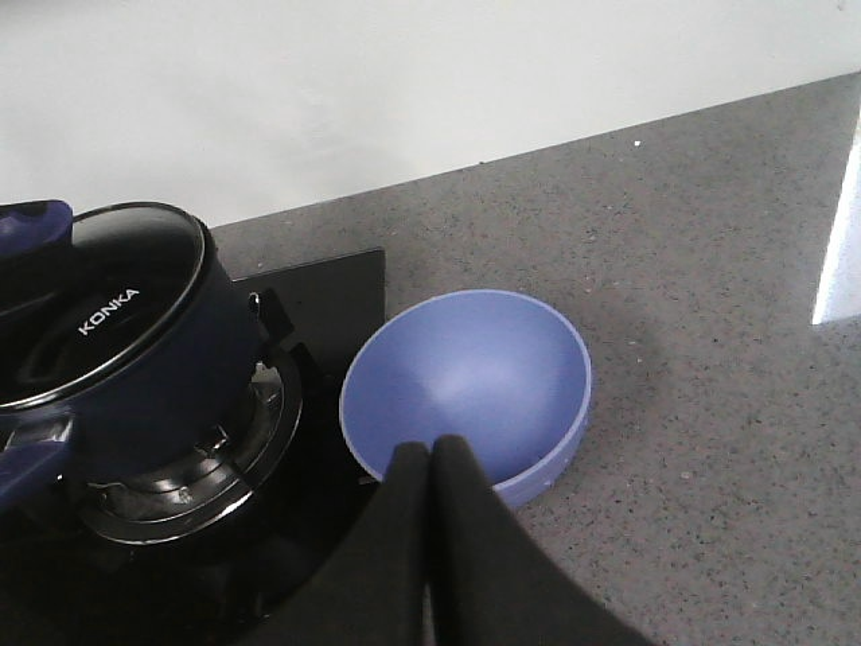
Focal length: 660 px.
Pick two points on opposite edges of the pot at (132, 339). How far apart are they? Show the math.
True size: about 18.5 cm
Opposite edges: (131, 203), (131, 474)
Size in the image = 474 - 203 = 271 px
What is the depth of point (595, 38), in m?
0.593
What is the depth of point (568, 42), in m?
0.594
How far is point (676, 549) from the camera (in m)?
0.360
